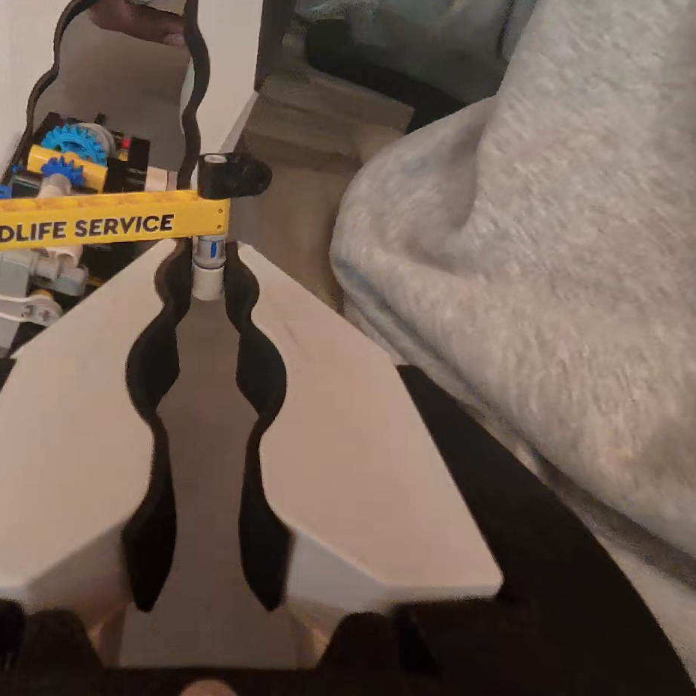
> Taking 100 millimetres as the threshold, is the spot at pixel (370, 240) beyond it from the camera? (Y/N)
Y
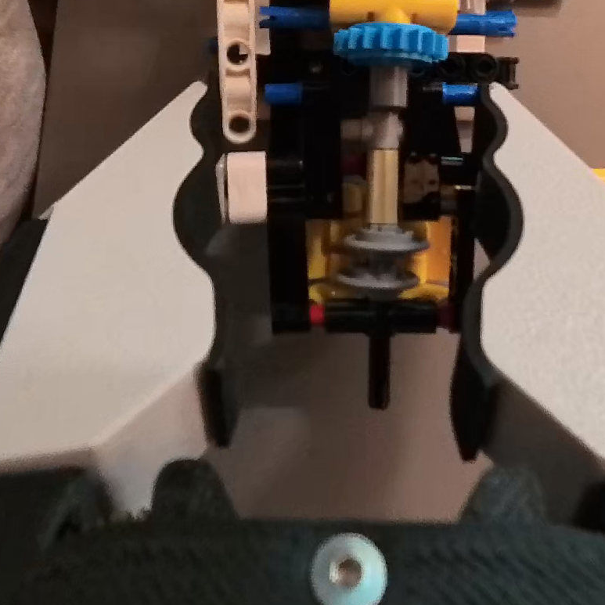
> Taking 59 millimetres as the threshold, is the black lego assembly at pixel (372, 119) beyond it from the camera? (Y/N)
Y
